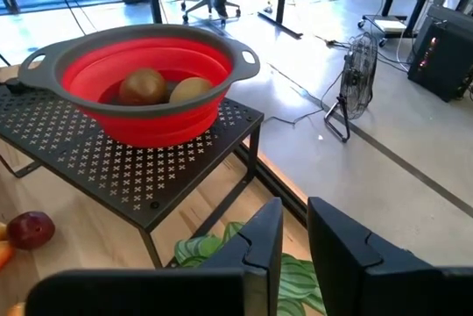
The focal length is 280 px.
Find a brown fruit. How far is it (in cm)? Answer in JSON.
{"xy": [142, 90], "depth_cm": 33.9}
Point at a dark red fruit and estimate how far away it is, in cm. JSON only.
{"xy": [31, 228], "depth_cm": 34.7}
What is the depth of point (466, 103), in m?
2.440
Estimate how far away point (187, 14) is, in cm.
316.1
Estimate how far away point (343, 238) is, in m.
0.071
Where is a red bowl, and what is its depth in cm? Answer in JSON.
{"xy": [88, 62], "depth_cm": 33.5}
